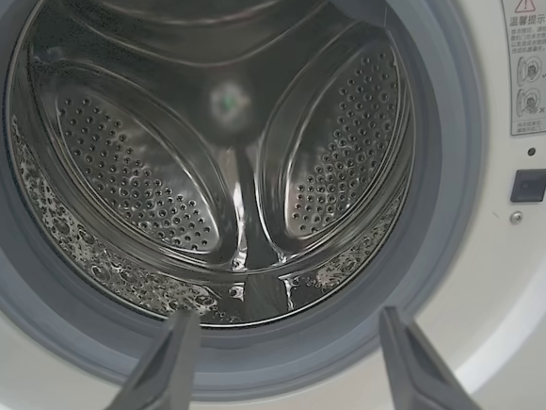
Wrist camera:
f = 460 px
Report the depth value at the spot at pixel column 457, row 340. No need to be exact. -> Estimated at 13 in.
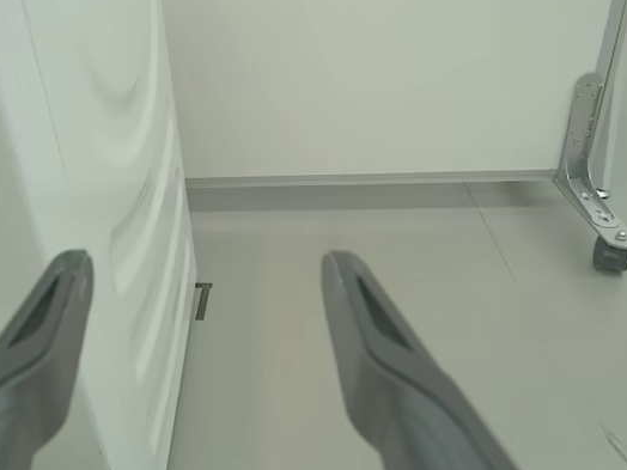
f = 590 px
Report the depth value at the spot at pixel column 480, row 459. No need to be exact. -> Estimated at 3 in.
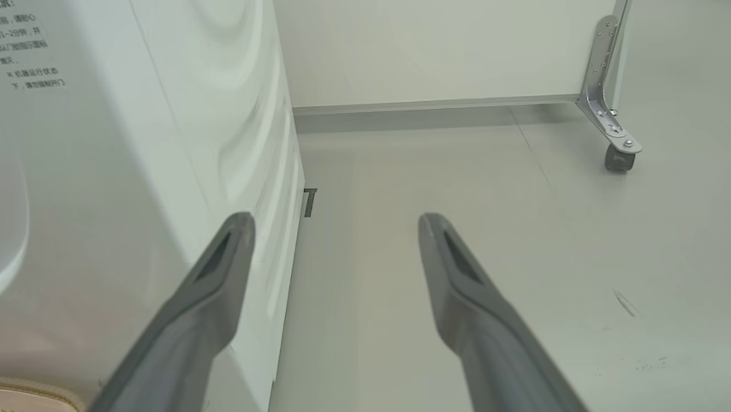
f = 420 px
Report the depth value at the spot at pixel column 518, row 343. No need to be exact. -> Estimated at 3 in.
